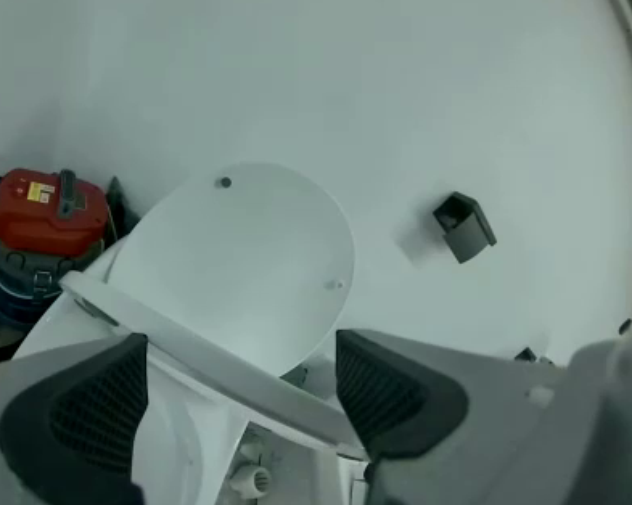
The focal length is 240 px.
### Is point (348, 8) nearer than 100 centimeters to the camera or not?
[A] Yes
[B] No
[A]

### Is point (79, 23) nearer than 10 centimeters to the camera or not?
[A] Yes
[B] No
[B]

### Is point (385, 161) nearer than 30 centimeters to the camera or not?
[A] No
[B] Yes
[A]

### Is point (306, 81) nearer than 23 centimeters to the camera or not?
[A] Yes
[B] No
[B]

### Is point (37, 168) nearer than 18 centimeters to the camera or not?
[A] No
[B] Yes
[A]

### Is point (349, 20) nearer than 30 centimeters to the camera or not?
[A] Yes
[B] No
[B]

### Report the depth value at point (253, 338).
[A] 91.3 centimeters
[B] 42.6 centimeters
[B]

